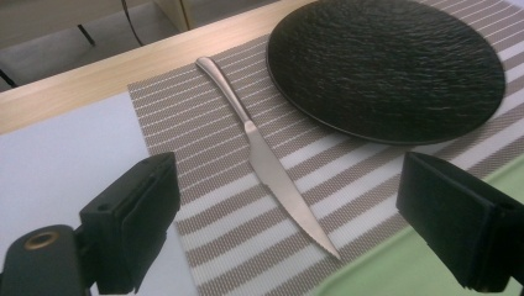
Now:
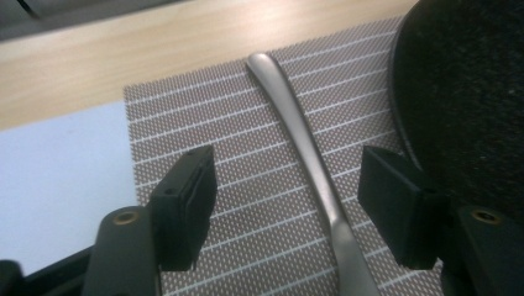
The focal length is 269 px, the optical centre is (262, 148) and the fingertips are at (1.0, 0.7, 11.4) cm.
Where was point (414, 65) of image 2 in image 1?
[281, 47]
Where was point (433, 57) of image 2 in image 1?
[292, 44]
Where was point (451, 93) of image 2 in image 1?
[303, 58]
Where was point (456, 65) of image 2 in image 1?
[307, 46]
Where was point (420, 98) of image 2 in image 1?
[284, 61]
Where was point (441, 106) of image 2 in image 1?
[297, 64]
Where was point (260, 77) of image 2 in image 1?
[203, 68]
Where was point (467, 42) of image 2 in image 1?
[312, 35]
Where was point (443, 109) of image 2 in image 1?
[297, 65]
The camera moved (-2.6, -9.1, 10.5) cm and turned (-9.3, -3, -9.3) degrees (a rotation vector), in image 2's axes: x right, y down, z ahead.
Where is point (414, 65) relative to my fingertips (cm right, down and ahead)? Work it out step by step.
Match in image 1: (281, 47)
Lens distortion: small
With the camera's turn undone = (281, 47) rotated by (9.3, 3, 9.3) degrees = (318, -1)
Parallax in x = 318 - 414 = -96 px
Pixels from centre = 318 - 262 = 56 px
Depth = (focal length * move right - pixels from centre * move ahead) / parallax = (269 * (-2.6) - 56 * 10.5) / (-96) = (-699.4 - 588) / (-96) = -1287.4 / (-96) = 13.4 cm
Right of the camera = (x - centre x) * depth / focal length = (414 - 262) * 13.4 / 269 = 7.6 cm
Down from the camera = (y - centre y) * depth / focal length = (65 - 148) * 13.4 / 269 = -4.1 cm
Offset = (right, down, depth) - fingertips = (7.6, -4.1, 13.4) - (1.0, 0.7, 11.4) = (6.6, -4.8, 2.0) cm
Would the fingertips close on that exact spot? no
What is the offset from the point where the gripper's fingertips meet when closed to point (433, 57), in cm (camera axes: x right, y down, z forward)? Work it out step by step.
Match in image 1: (292, 44)
Lens distortion: small
With the camera's turn undone = (292, 44) rotated by (9.3, 3, 9.3) degrees = (331, -3)
Parallax in x = 331 - 433 = -102 px
Pixels from centre = 331 - 262 = 69 px
Depth = (focal length * move right - pixels from centre * move ahead) / parallax = (269 * (-2.6) - 69 * 10.5) / (-102) = (-699.4 - 724.5) / (-102) = -1423.9 / (-102) = 14.0 cm
Right of the camera = (x - centre x) * depth / focal length = (433 - 262) * 14.0 / 269 = 8.9 cm
Down from the camera = (y - centre y) * depth / focal length = (57 - 148) * 14.0 / 269 = -4.7 cm
Offset = (right, down, depth) - fingertips = (8.9, -4.7, 14.0) - (1.0, 0.7, 11.4) = (7.9, -5.4, 2.6) cm
Would the fingertips close on that exact spot? no
